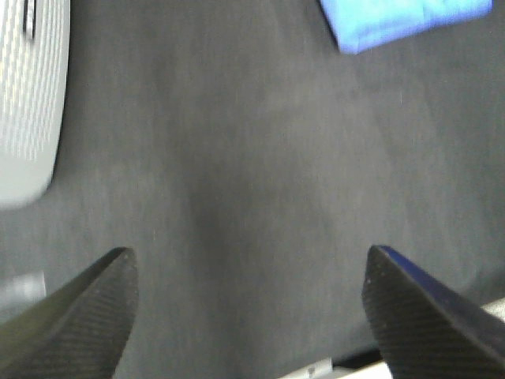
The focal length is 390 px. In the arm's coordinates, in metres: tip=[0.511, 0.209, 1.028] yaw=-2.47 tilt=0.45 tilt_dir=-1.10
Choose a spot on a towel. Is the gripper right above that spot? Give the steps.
Towel: at (402, 22)
Going straight down, the gripper lands at: (217, 222)
Offset right in the image ≈ 0.202 m
Offset up in the image ≈ 0.228 m
Image right, in the arm's axes = (cos(yaw), sin(yaw)) = (cos(-2.47), sin(-2.47)) = (-0.783, -0.622)
Image up, in the arm's axes = (-sin(yaw), cos(yaw)) = (0.622, -0.783)
Move = offset right × image right + offset up × image up = 0.202 × (-0.783, -0.622) + 0.228 × (0.622, -0.783) = (-0.016, -0.304) m
New position = tip + move = (0.511, 0.209) + (-0.016, -0.304) = (0.495, -0.095) m
Distance to move = √((-0.016)² + (-0.304)²) = 0.304 m
Lined up (within 0.02 m)? 0.304 ≥ 0.02, so no
